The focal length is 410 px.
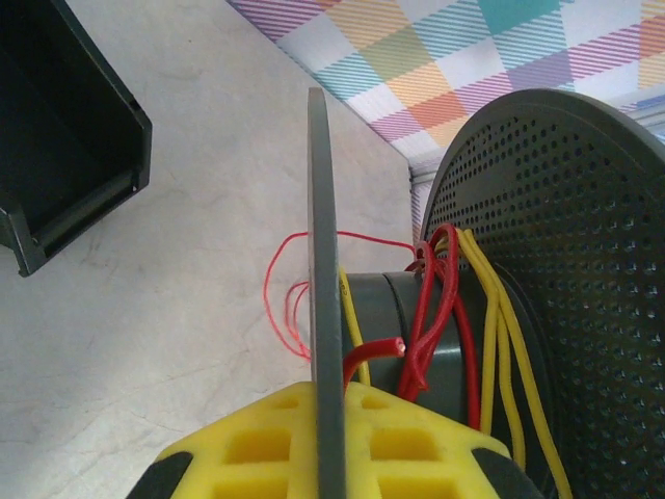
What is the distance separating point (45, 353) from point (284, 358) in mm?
264

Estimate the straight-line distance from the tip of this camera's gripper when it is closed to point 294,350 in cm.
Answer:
43.6

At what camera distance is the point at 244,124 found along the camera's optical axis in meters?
0.502

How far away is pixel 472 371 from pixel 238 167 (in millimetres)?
409

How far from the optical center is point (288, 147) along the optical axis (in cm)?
56.9

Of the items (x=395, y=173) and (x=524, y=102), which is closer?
(x=524, y=102)

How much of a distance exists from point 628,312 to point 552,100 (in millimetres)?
62

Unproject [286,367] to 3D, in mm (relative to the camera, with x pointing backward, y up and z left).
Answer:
(-500, -143, 49)

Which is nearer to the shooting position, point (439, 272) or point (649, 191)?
point (649, 191)

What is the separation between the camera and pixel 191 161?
1.401ft

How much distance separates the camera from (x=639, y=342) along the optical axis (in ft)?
0.294

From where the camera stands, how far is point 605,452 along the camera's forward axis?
0.098 m

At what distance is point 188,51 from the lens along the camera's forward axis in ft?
1.460

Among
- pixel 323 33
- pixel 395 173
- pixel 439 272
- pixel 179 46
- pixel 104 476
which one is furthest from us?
pixel 395 173

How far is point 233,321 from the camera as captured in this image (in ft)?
1.448

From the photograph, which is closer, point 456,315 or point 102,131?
point 456,315

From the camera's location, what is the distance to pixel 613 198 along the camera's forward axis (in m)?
0.096

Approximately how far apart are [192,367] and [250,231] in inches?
6.66

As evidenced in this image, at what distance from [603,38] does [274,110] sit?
1.637ft

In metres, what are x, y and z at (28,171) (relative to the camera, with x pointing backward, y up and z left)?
(-0.297, 0.059, 0.220)

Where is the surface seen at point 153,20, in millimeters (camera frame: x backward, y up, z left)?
(-412, 235, 177)

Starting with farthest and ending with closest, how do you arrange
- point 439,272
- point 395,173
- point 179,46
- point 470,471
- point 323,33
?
point 395,173
point 323,33
point 179,46
point 439,272
point 470,471

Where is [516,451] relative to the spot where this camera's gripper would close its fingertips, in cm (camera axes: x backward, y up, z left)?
(-2.3, -2.2, -5.4)

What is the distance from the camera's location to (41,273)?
0.297 m

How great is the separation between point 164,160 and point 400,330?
342mm

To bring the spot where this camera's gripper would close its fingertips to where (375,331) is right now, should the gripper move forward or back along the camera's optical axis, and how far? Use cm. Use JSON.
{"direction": "forward", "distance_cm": 3.8}

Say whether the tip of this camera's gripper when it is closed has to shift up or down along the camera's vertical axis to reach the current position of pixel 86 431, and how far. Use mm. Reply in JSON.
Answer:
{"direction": "down", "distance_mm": 102}
